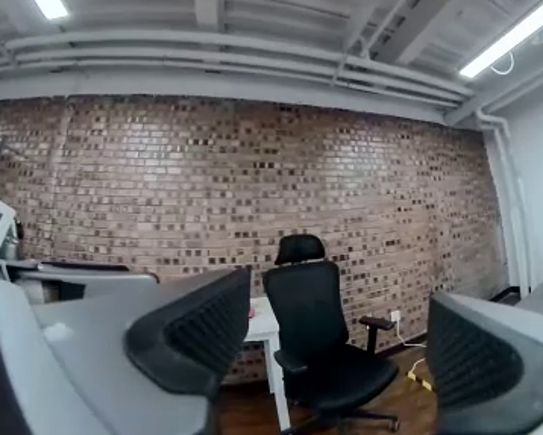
Along the viewing direction, how far away is the brick wall at pixel <228, 179>, in metres?
Answer:
1.72
The spot at pixel <238, 131> or the black office chair at pixel <317, 337>, farther from camera?
Answer:
spot at pixel <238, 131>
Out of the spot at pixel <276, 117> and the spot at pixel <293, 312>, which one is the farther away?
Answer:
spot at pixel <276, 117>
What's the depth of the spot at pixel <352, 229> in this frame, in metres?
Answer:
1.80
In this picture, how far from the camera is the spot at pixel <363, 290>, in metres?
Answer:
1.77
The spot at pixel <477, 62> is how far from the camera, in metres?
Answer:
0.96
Distance between the black office chair at pixel <317, 337> and the spot at pixel <238, 131> please
Report lengths in metres.
Answer:
1.54
Camera distance of the spot at pixel <340, 153>, in metres?
Answer:
1.84
